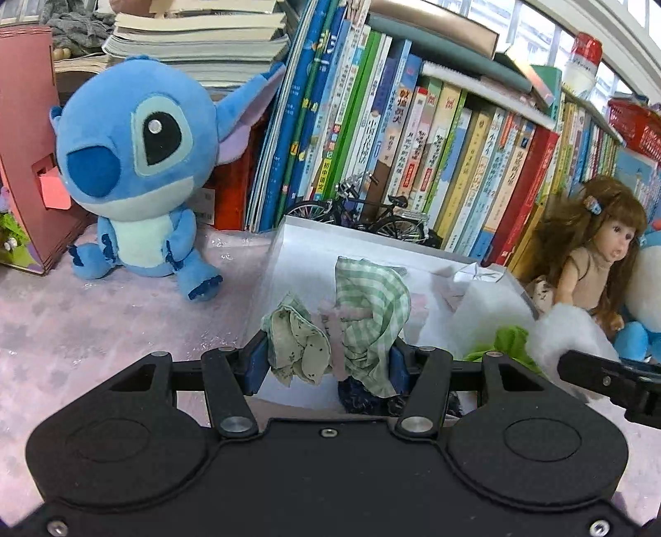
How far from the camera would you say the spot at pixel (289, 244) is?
33.9 cm

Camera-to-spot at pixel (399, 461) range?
4.8 cm

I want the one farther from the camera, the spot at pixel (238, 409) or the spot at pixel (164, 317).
The spot at pixel (164, 317)

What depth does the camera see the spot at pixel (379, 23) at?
25.6 cm

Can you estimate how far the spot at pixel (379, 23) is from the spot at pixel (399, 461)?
36.1 cm

